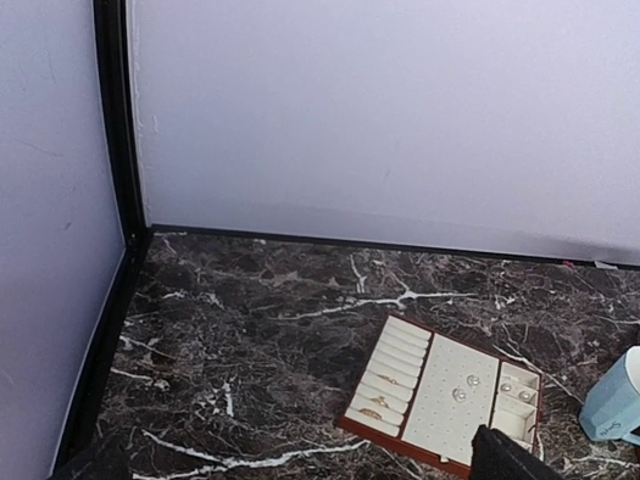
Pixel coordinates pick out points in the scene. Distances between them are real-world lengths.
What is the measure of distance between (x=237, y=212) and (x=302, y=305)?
17.5 centimetres

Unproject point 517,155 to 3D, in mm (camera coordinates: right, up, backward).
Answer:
(285, 121, -551)

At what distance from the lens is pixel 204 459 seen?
34.2 cm

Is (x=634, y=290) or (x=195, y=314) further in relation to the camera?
(x=634, y=290)

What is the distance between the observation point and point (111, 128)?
456 millimetres

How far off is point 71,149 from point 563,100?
0.618 meters

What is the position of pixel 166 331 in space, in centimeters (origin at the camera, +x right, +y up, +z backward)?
(-17.2, -10.4, -44.2)

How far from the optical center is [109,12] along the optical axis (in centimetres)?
36.4

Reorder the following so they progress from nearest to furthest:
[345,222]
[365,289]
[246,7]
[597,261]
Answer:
[246,7], [365,289], [345,222], [597,261]

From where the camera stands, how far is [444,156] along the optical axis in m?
0.549

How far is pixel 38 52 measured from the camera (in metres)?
0.275

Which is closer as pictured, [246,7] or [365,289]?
[246,7]

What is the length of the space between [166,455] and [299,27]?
467mm

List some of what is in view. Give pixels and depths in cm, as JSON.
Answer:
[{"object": "cream slotted tray", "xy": [441, 392], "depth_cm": 41.4}]

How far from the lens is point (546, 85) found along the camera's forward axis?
482mm

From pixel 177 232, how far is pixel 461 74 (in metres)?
0.435

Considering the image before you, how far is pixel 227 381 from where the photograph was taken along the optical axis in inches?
16.11

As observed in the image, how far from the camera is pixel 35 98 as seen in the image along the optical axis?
11.34 inches
